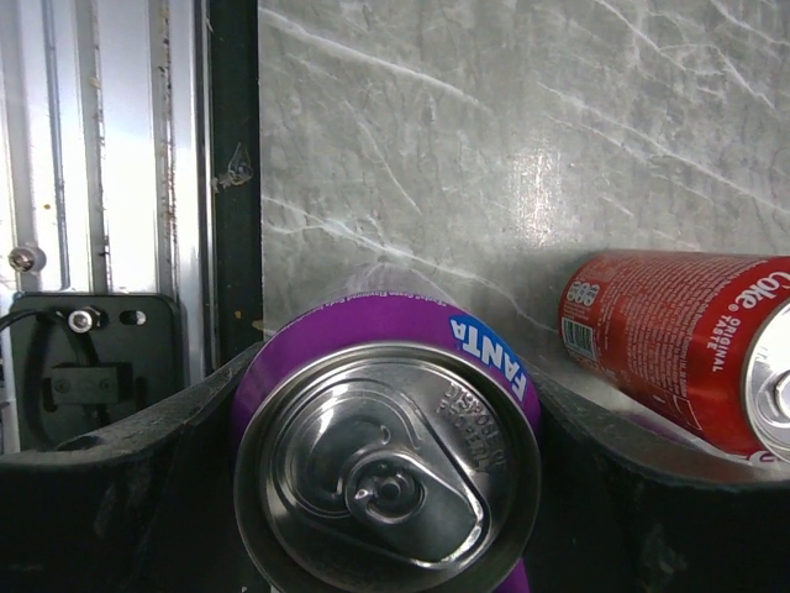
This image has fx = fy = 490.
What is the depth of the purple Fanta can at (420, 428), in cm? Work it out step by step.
Physical size ≈ 5.4 cm
Edge pixels: (231, 428), (535, 428)
Apparent size = 535 - 231 = 304 px
Depth = focal length * physical size / apparent size = 490 * 5.4 / 304 = 8.7 cm
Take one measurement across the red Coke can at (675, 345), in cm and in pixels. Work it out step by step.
Physical size ≈ 6.3 cm
Edge pixels: (673, 420), (679, 252)
Apparent size = sqrt((679 - 673)^2 + (420 - 252)^2) = 168 px
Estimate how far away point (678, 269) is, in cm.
17.0
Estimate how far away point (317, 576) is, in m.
0.088
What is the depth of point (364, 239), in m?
0.229
